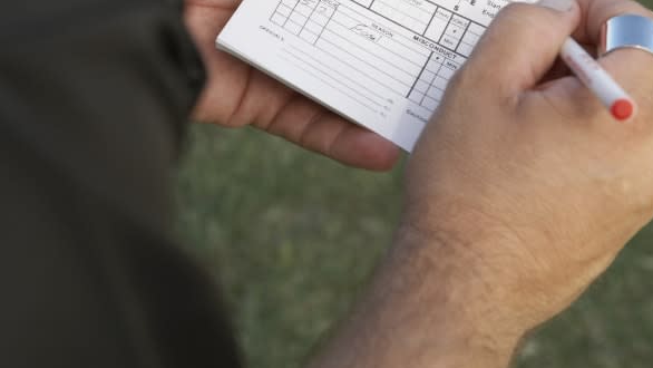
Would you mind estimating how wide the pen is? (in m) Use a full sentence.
The pen is roughly 0.008 m across.
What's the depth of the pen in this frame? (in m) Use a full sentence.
The pen is at a depth of 0.476 m.
